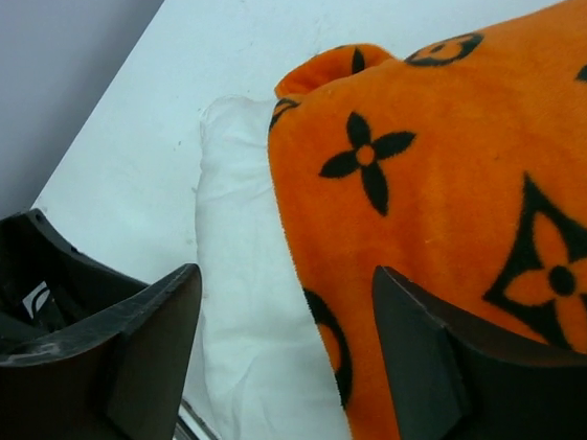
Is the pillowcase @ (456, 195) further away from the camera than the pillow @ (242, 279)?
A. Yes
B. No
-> B
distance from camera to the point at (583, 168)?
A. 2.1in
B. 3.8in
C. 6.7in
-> C
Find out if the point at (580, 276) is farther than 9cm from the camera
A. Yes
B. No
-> A
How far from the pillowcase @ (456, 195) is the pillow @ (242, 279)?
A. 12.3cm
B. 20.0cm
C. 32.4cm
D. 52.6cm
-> A
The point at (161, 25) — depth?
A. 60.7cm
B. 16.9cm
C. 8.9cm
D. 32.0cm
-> A
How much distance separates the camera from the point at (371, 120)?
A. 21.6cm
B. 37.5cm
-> A
